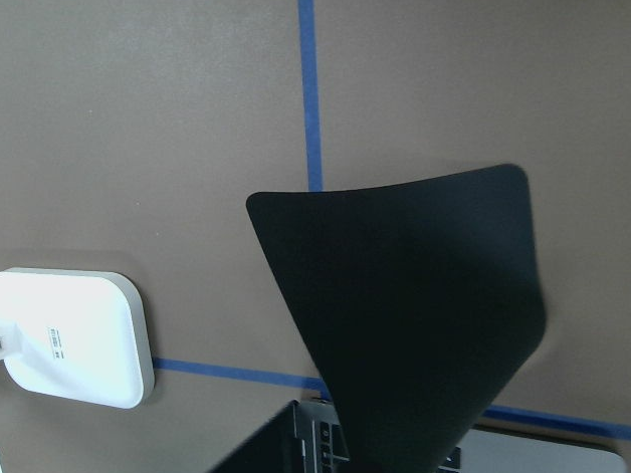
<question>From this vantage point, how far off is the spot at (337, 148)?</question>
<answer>29.6 cm</answer>
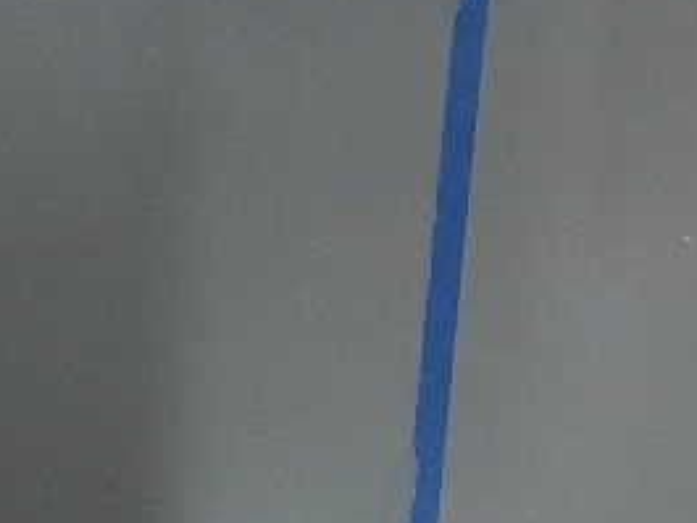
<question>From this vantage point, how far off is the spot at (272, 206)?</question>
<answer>36.9 cm</answer>
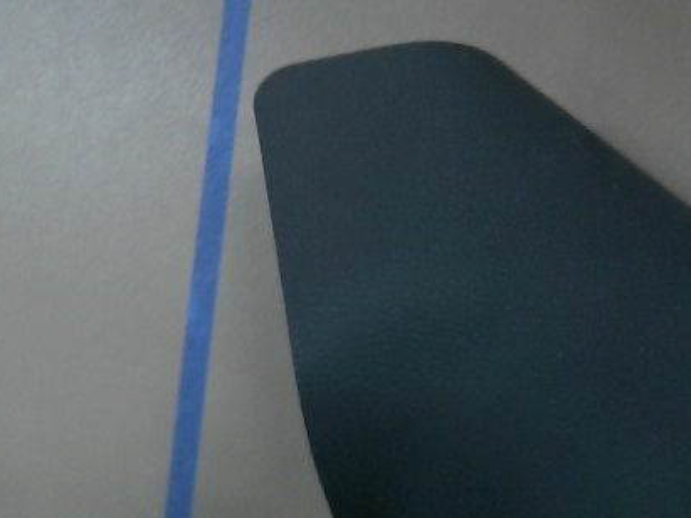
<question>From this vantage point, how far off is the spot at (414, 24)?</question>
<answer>24.0 cm</answer>
